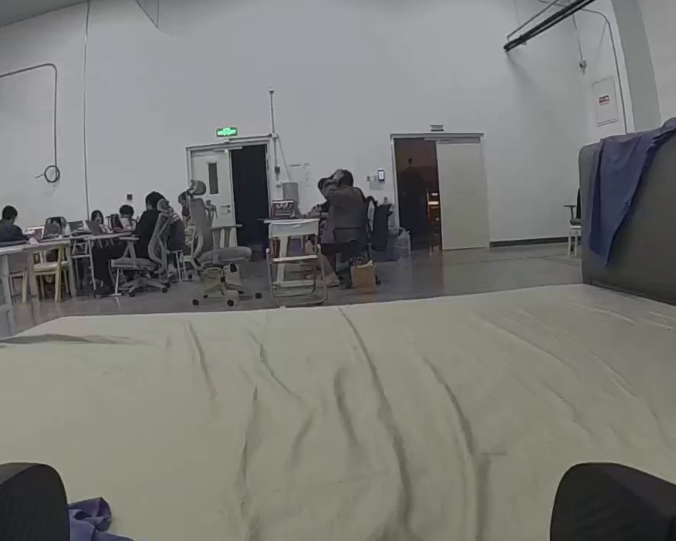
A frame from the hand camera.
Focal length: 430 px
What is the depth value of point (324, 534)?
Point (324, 534) sits about 1.2 feet away.
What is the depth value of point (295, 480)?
Point (295, 480) sits about 1.5 feet away.
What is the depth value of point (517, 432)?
Point (517, 432) sits about 1.7 feet away.
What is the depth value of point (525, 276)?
Point (525, 276) sits about 15.9 feet away.
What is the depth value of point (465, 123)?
Point (465, 123) sits about 23.5 feet away.
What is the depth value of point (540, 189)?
Point (540, 189) sits about 24.4 feet away.
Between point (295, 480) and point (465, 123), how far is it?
roughly 25.1 feet
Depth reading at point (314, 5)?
Somewhere near 21.8 feet.
